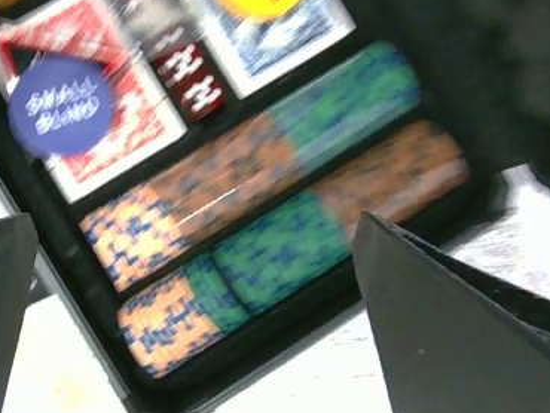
The depth of the spot at pixel (421, 83) is 293 mm.
In this image, the depth of the spot at pixel (100, 8) is roughly 276 mm.
Comparing how far the spot at pixel (532, 256) and the spot at pixel (544, 395) are from the camera, the nearer is the spot at pixel (544, 395).
The scene depth at the spot at pixel (82, 318) is 258 mm.
From the viewpoint of this photo, the spot at pixel (348, 363) is 336 mm away.
